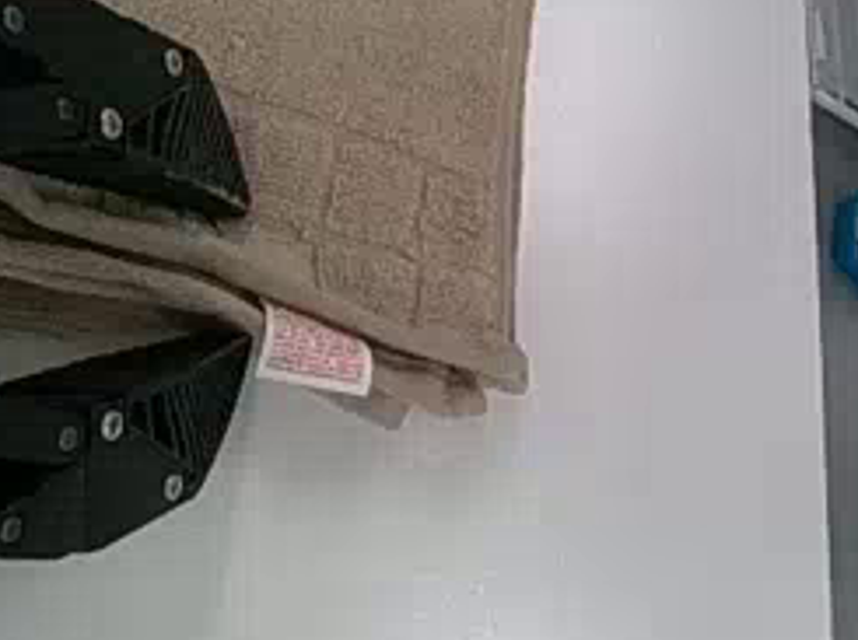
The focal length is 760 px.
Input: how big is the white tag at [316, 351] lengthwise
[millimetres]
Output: around 30 mm
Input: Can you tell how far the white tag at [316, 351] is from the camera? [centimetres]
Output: Somewhere near 19.4 cm.
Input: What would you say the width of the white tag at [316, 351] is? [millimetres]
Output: It measures about 16 mm.
